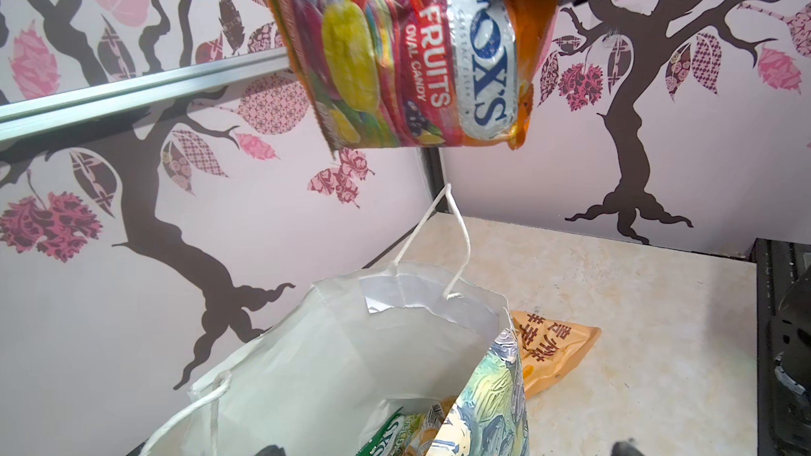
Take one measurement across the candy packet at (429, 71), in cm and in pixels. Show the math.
True size ≈ 13.9 cm
Edge pixels: (293, 71), (536, 71)
Size in the image = 536 - 293 = 243 px
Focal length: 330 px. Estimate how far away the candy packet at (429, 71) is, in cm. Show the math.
Distance = focal length × true size / size in the image = 330 × 13.9 / 243 = 18.9 cm
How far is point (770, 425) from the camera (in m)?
0.370
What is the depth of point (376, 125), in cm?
20.3
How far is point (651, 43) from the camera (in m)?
0.554
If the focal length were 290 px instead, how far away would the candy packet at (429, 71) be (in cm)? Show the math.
Distance = focal length × true size / size in the image = 290 × 13.9 / 243 = 16.6 cm
